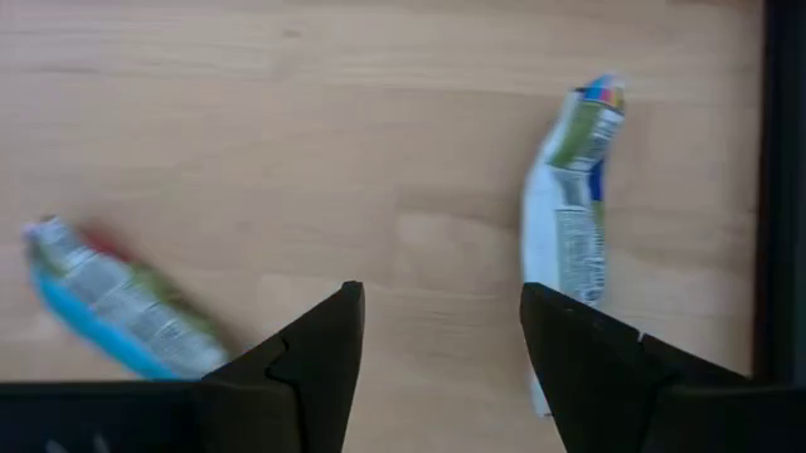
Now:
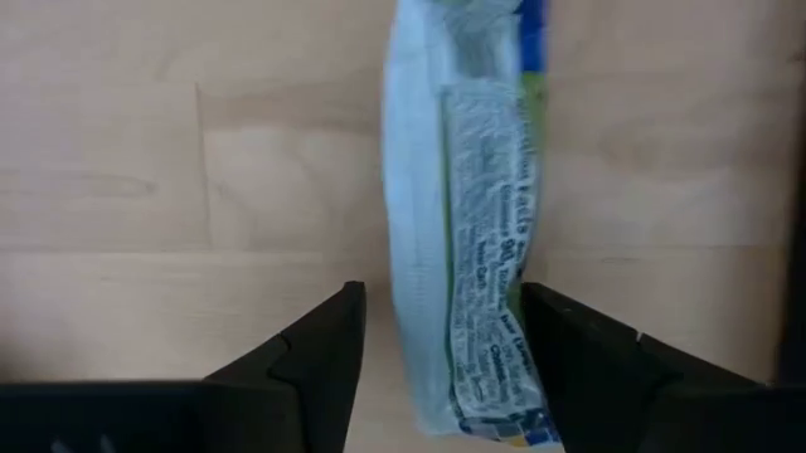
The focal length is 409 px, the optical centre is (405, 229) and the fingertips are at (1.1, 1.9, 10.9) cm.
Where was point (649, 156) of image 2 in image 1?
[665, 257]
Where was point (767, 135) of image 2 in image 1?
[735, 252]
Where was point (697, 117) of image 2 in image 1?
[692, 236]
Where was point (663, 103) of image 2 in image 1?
[672, 227]
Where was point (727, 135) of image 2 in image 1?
[710, 249]
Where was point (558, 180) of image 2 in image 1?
[613, 266]
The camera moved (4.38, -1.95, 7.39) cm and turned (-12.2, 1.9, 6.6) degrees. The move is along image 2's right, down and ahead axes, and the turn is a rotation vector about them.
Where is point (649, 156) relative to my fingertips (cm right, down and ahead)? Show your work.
Same point in image 1: (665, 257)
Lens distortion: small
Without the rotation = (665, 257) rotated by (12.2, -1.9, -6.6) degrees = (647, 141)
Disparity in y = 141 - 156 = -15 px
Pixels from centre = 141 - 229 = -88 px
Depth = (focal length * move down - pixels from centre * move ahead) / disparity = (409 * (-1.95) - (-88) * 7.39) / (-15) = (-797.55 - (-650.32)) / (-15) = -147.23 / (-15) = 9.8 cm
Right of the camera = (x - centre x) * depth / focal length = (649 - 405) * 9.8 / 409 = 5.8 cm
Down from the camera = (y - centre y) * depth / focal length = (156 - 229) * 9.8 / 409 = -1.7 cm
Offset = (right, down, depth) - fingertips = (5.8, -1.7, 9.8) - (1.1, 1.9, 10.9) = (4.7, -3.6, -1.1) cm
Between the fingers? no
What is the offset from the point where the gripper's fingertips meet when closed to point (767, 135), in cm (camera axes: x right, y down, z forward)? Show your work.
Same point in image 1: (735, 252)
Lens distortion: small
Without the rotation = (735, 252) rotated by (12.2, -1.9, -6.6) degrees = (715, 128)
Disparity in x = 715 - 767 = -52 px
Pixels from centre = 715 - 405 = 310 px
Depth = (focal length * move right - pixels from centre * move ahead) / disparity = (409 * 4.38 - 310 * 7.39) / (-52) = (1791.42 - 2290.9) / (-52) = -499.48 / (-52) = 9.6 cm
Right of the camera = (x - centre x) * depth / focal length = (767 - 405) * 9.6 / 409 = 8.5 cm
Down from the camera = (y - centre y) * depth / focal length = (135 - 229) * 9.6 / 409 = -2.2 cm
Offset = (right, down, depth) - fingertips = (8.5, -2.2, 9.6) - (1.1, 1.9, 10.9) = (7.4, -4.1, -1.3) cm
Between the fingers? no
